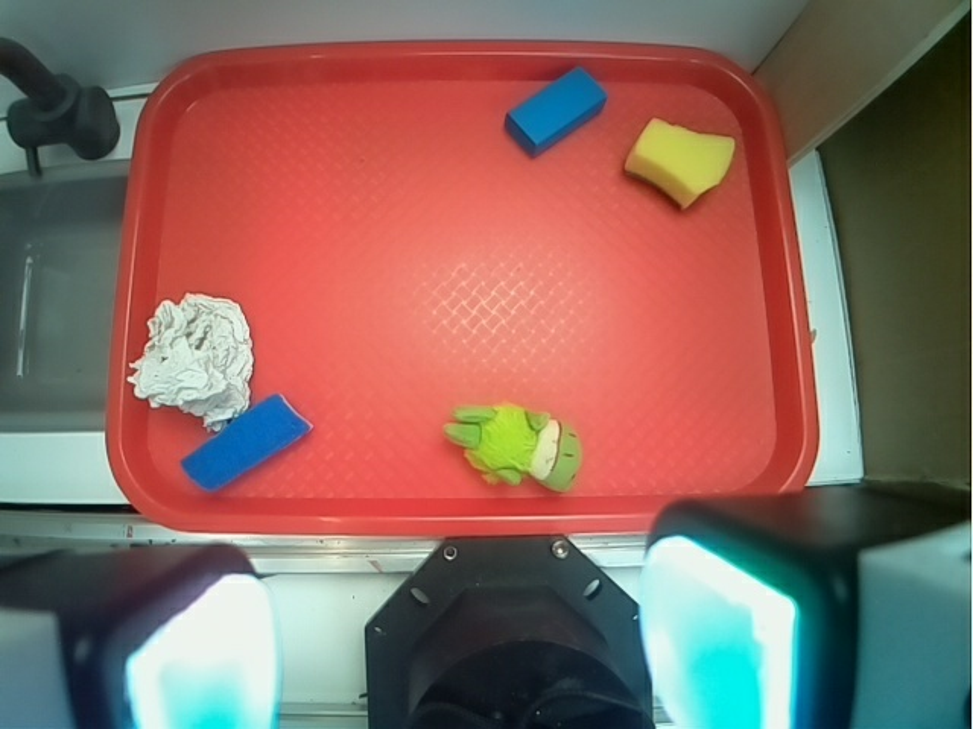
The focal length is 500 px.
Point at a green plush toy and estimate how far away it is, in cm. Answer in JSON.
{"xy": [517, 444], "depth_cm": 27.9}
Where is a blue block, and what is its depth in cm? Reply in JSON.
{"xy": [558, 110], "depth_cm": 31.5}
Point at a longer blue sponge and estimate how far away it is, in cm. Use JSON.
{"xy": [247, 444], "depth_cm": 28.5}
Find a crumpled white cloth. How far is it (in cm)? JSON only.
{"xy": [193, 356], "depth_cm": 28.2}
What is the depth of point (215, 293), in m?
0.31
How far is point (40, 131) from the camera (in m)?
0.29
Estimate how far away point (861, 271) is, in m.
0.31
